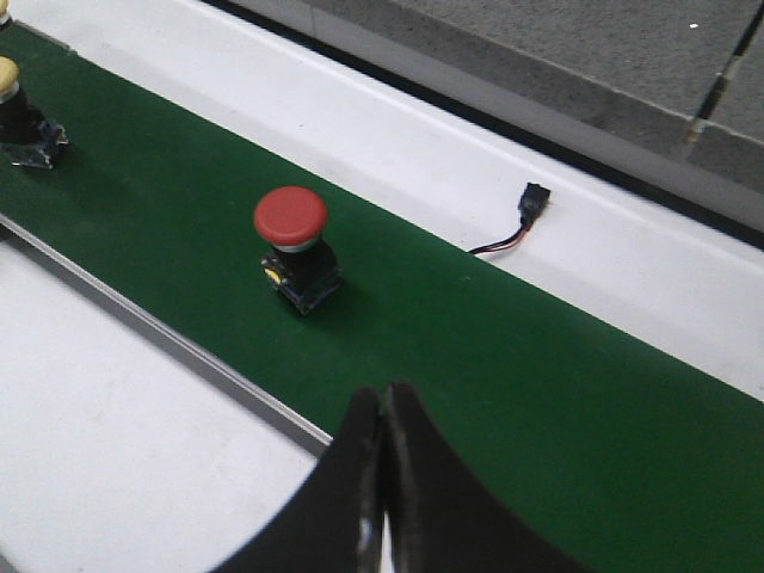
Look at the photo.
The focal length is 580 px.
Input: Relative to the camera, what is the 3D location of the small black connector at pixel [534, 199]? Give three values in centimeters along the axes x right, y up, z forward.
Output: (11.8, 5.9, 46.7)
